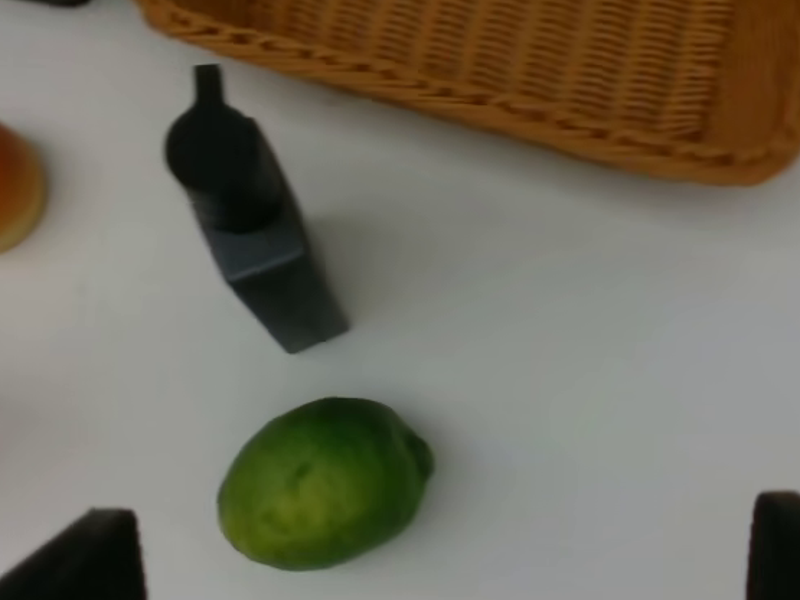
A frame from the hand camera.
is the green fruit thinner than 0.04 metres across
No
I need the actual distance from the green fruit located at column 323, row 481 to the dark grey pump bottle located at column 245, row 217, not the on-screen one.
They're about 0.103 metres apart.
